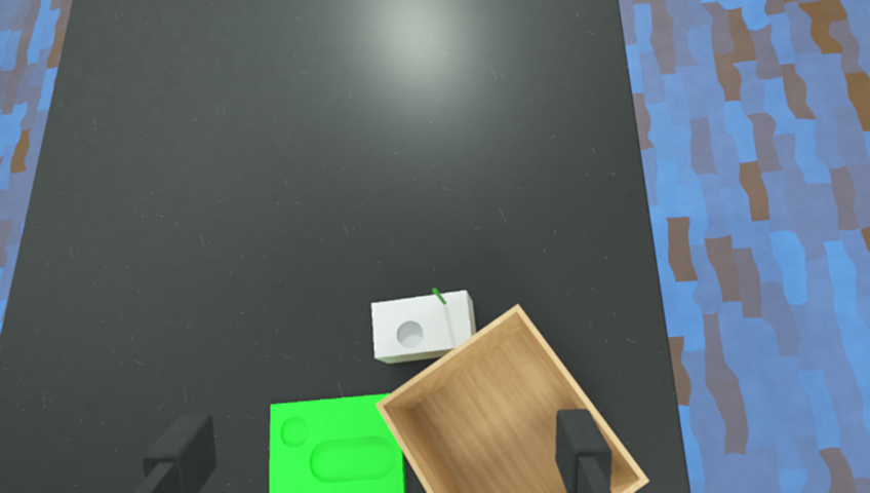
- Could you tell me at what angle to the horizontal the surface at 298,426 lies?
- around 0 degrees
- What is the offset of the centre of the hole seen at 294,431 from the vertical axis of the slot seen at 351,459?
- around 2.6 inches
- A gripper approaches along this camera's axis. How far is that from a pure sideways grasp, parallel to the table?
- around 70 degrees
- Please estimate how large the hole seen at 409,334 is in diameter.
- around 1.0 inches
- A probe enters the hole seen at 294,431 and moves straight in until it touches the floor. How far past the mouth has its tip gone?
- around 0.2 inches
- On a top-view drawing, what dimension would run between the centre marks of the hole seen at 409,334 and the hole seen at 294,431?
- around 6.1 inches
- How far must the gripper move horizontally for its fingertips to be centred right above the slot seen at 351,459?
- around 6.0 inches
